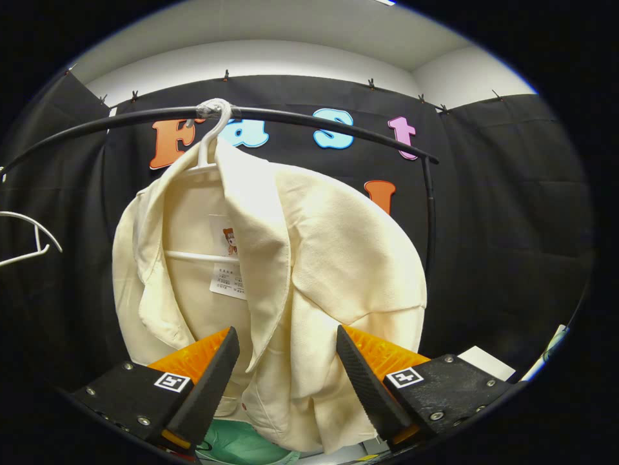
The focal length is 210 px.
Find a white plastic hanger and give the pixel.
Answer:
(204, 155)

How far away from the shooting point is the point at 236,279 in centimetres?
17.5

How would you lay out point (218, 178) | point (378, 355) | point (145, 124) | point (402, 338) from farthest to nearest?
point (145, 124) > point (218, 178) > point (402, 338) > point (378, 355)

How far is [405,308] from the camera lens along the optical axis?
0.130 metres

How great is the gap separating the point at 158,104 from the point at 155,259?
1120 millimetres

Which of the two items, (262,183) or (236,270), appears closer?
(262,183)

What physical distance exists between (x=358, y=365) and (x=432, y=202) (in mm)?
392

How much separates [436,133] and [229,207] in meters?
1.351

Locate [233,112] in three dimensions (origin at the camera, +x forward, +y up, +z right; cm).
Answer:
(18.2, 15.6, -8.0)

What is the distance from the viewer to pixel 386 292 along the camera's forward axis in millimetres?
136

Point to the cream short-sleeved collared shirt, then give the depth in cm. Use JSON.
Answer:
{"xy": [281, 271], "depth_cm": 13.5}

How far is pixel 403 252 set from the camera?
142mm

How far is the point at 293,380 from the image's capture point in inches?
4.98

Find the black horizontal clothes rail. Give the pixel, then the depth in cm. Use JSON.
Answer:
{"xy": [320, 123], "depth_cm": 23.9}

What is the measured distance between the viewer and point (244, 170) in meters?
0.140

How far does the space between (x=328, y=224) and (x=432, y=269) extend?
36.0 centimetres

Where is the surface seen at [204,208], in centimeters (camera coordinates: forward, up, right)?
(18.0, 2.7, -10.2)

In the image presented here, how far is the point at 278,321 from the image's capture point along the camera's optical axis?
0.133 m

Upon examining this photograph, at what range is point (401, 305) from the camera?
13.0 centimetres

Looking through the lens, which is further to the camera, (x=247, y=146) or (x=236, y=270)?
(x=247, y=146)
